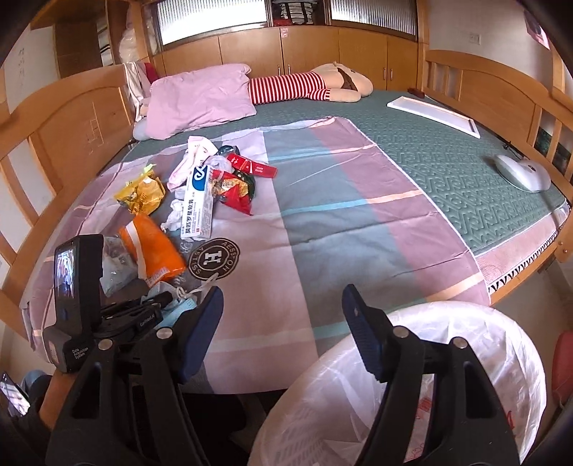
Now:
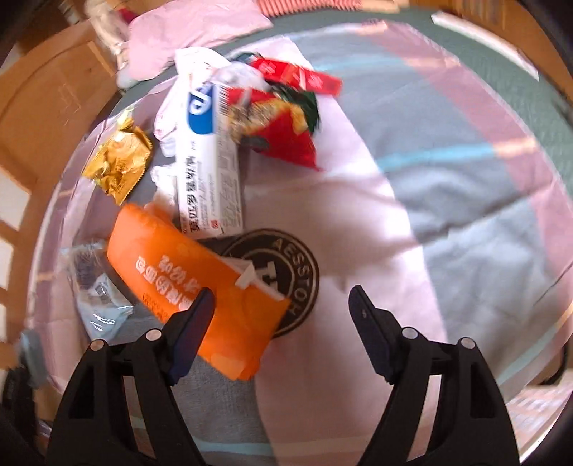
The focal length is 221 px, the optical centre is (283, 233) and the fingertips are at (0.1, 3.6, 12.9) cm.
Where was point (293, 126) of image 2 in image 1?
[239, 193]
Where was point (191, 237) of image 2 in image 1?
[185, 236]
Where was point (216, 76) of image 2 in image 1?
[209, 161]
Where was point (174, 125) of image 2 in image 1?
[182, 182]
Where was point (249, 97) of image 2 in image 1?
[223, 176]
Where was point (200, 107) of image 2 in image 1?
[199, 176]
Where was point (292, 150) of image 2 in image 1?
[238, 204]
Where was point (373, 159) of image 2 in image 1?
[279, 211]
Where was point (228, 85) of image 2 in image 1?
[214, 167]
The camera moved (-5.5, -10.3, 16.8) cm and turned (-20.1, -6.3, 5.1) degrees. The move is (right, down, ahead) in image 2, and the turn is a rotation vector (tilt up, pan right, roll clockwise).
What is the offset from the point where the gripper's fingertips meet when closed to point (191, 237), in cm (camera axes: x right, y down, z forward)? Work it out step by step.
Match in image 1: (185, 236)
Lens distortion: small
With the camera's turn undone = (185, 236) rotated by (20.1, 6.3, -5.1) degrees = (206, 165)
Disparity in y = 165 - 237 = -72 px
Pixels from centre = 165 - 233 = -68 px
Depth = (focal length · move down - pixels from centre · move ahead) / disparity = (221 · (-10.3) - (-68) · 16.8) / (-72) = (-2276.3 - (-1142.4)) / (-72) = -1133.9 / (-72) = 15.7 cm
Right of the camera ≈ -7.0 cm
Down from the camera ≈ 0.3 cm
From the fingertips = (right, down, depth) - fingertips = (-7.0, 0.3, 15.7) - (0.1, 3.6, 12.9) = (-7.1, -3.3, 2.8) cm
Would closing now pinch that exact spot? no
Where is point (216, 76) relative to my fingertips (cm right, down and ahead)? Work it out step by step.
Match in image 1: (209, 161)
Lens distortion: too large to triangulate
Depth ≈ 16.2 cm
Right of the camera ≈ -6.3 cm
Down from the camera ≈ -14.7 cm
From the fingertips = (right, down, depth) - fingertips = (-6.3, -14.7, 16.2) - (0.1, 3.6, 12.9) = (-6.4, -18.3, 3.3) cm
Would closing now pinch that exact spot? no
